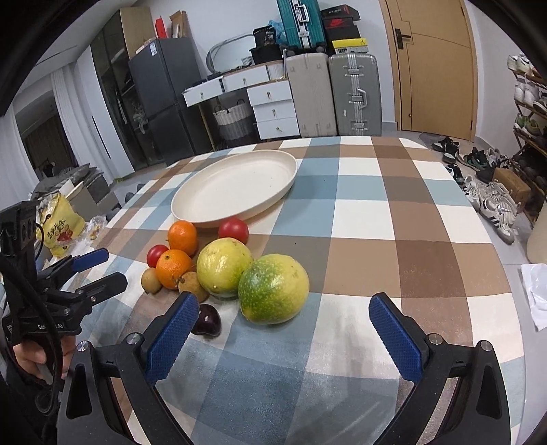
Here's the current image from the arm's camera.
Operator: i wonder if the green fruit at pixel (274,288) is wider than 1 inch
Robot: yes
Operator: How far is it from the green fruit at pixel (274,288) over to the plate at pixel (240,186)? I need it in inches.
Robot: 9.1 inches
